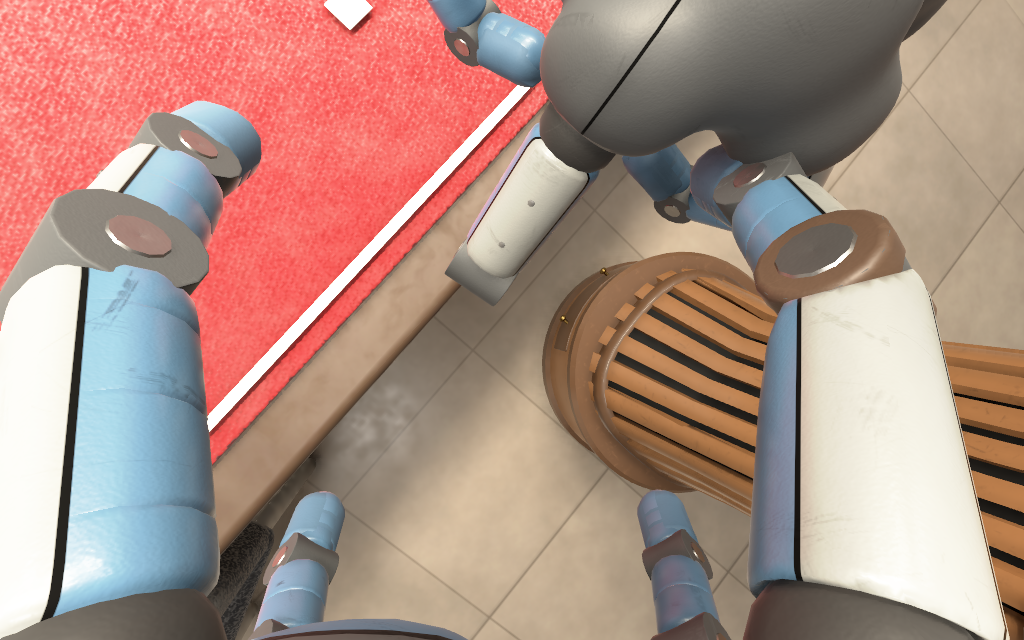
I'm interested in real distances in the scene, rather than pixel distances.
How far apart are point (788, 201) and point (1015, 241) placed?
2383 mm

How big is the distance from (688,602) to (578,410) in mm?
903

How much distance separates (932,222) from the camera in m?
1.569

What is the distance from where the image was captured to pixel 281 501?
0.930 meters

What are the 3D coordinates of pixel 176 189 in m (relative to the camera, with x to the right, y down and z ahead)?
(-0.065, -0.025, 0.087)

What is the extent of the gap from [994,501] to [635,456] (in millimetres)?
610

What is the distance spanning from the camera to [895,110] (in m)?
1.531

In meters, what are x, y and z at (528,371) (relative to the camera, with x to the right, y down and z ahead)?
(0.048, 0.150, 1.304)

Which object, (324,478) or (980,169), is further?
(980,169)

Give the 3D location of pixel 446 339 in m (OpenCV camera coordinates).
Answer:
(-0.184, 0.055, 1.257)

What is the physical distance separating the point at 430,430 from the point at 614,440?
511 millimetres

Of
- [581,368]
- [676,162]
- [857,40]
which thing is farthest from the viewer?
[581,368]

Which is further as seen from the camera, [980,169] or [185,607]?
[980,169]

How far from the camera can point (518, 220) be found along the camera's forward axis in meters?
0.132

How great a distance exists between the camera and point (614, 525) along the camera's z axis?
4.473 ft

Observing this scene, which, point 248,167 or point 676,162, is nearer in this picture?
point 248,167

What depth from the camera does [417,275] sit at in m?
0.516

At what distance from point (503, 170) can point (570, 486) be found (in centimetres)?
106.5

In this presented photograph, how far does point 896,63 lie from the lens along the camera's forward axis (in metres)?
0.095

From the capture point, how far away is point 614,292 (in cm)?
105.3

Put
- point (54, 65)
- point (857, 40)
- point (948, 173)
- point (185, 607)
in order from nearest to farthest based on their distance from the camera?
point (185, 607) → point (857, 40) → point (54, 65) → point (948, 173)

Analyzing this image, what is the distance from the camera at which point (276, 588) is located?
156 millimetres

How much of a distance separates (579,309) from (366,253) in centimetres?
72.4
